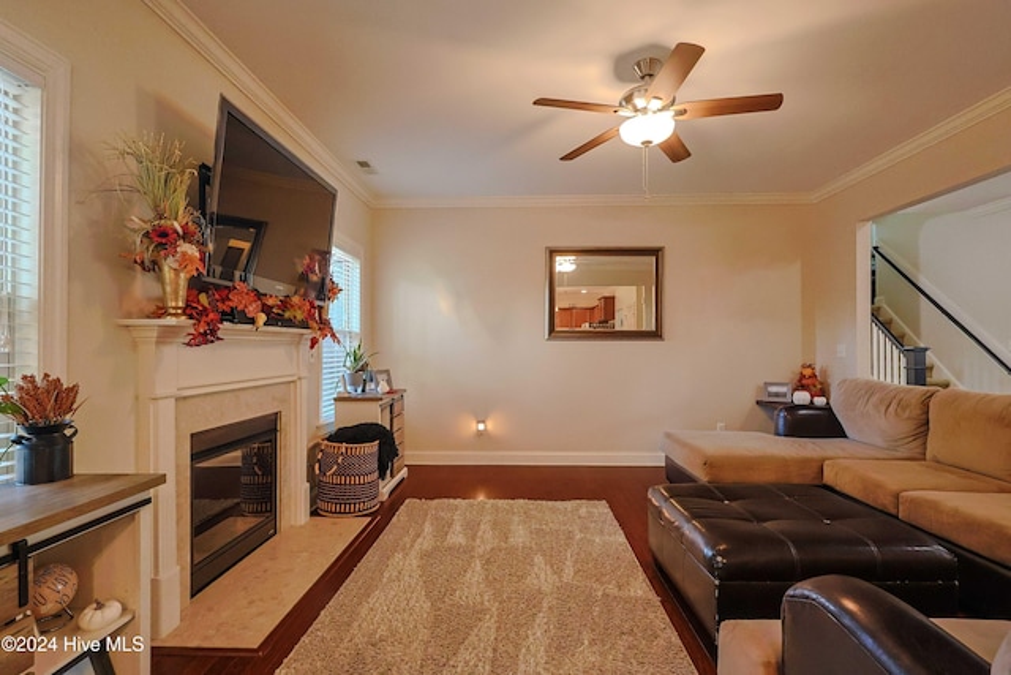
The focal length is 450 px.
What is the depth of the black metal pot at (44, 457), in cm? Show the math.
Opposite edges: (10, 442), (73, 442)
Actual span: about 18.5 cm
Span in pixels = 73 - 10 = 63 px
Depth = focal length * actual span / span in pixels = 450 * 18.5 / 63 = 132.1 cm
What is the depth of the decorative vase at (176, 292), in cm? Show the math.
Opposite edges: (167, 261), (167, 316)
Actual span: about 22.2 cm
Span in pixels = 316 - 261 = 55 px
Depth = focal length * actual span / span in pixels = 450 * 22.2 / 55 = 181.6 cm
